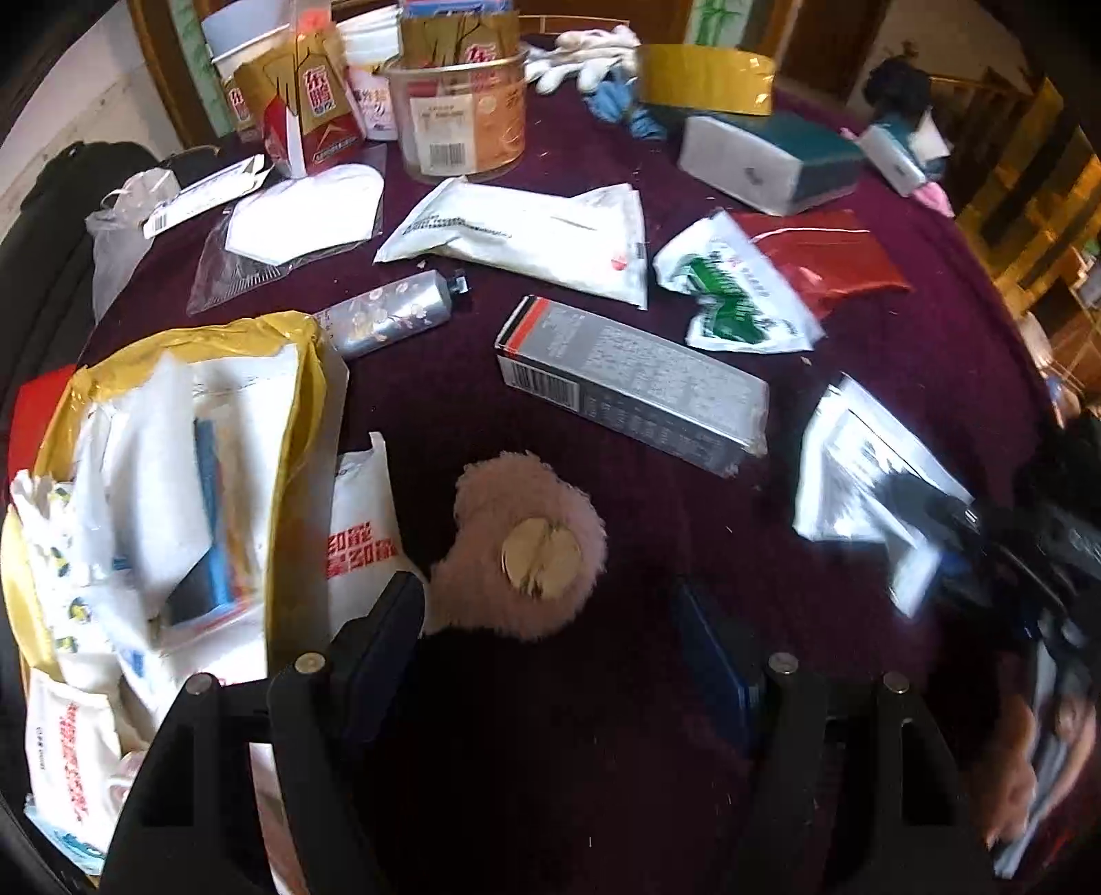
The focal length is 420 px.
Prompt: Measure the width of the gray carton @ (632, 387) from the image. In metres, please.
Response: Approx. 0.037 m

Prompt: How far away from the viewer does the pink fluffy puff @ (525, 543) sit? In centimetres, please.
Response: Approx. 11.6 cm

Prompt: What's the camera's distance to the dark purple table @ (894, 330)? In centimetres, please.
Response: Approx. 19.3 cm

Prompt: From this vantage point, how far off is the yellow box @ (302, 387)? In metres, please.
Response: Approx. 0.113 m

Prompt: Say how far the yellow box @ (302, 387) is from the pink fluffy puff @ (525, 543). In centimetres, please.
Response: Approx. 8.3 cm

